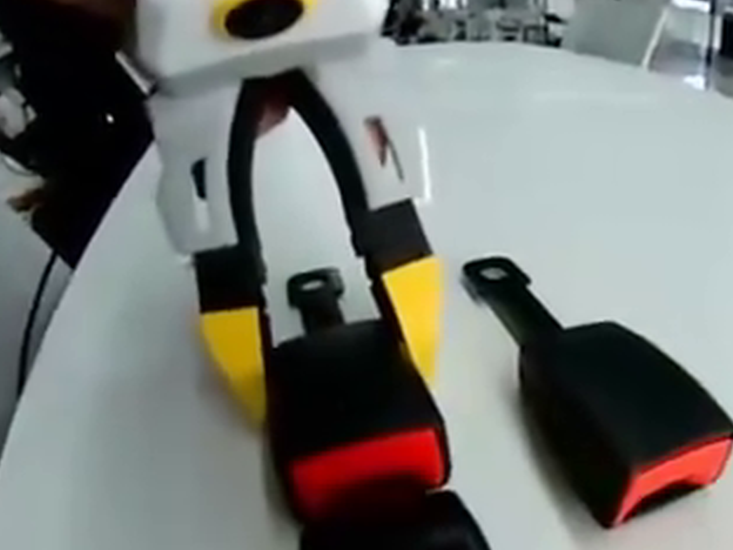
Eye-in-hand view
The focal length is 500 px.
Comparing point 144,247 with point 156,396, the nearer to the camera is point 156,396.
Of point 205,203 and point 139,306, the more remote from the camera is point 139,306.
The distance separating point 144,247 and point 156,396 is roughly 7.2 inches.
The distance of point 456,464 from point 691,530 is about 3.3 inches.
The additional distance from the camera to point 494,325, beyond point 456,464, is 2.5 inches.
